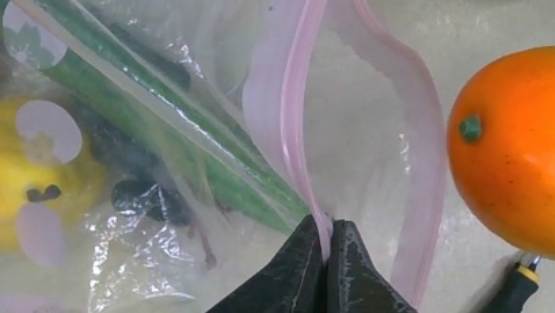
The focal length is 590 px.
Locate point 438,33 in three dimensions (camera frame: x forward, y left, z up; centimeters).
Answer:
(34.1, -9.8, 7.5)

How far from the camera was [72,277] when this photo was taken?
309mm

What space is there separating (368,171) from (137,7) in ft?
0.516

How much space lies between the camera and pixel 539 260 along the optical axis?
0.358m

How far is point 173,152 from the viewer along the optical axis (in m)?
0.278

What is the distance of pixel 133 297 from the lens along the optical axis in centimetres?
32.1

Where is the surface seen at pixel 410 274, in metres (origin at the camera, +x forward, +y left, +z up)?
(0.346, -0.081, -0.071)

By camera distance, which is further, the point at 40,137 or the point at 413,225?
the point at 413,225

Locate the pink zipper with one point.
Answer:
(300,34)

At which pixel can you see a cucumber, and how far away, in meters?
(102,95), 0.267 meters

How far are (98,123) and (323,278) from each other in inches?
7.61

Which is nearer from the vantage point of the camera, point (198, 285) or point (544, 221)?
point (544, 221)

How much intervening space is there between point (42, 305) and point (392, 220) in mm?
195

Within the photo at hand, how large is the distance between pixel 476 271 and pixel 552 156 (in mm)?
257

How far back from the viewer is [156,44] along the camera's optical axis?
1.031ft

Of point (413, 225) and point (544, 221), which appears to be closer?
point (544, 221)

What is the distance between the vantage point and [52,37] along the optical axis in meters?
0.257

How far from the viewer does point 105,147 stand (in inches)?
11.09

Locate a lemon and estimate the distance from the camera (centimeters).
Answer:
(2, 170), 26.4 centimeters

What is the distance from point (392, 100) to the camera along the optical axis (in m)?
0.345
